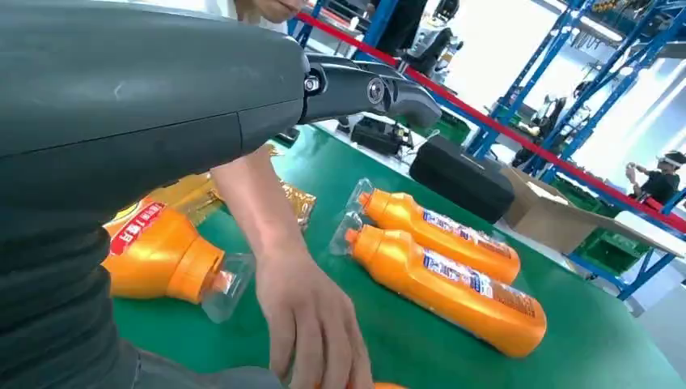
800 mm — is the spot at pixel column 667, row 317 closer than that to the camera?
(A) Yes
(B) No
(B) No

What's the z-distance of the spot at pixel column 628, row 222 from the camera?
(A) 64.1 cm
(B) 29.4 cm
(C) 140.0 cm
(A) 64.1 cm

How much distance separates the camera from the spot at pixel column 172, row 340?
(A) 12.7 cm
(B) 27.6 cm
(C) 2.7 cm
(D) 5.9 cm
(B) 27.6 cm

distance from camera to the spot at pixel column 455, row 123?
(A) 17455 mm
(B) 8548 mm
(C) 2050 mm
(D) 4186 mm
(C) 2050 mm

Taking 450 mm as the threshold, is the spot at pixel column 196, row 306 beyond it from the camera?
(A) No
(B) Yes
(A) No

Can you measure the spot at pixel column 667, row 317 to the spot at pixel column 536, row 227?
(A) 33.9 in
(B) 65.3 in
(A) 33.9 in

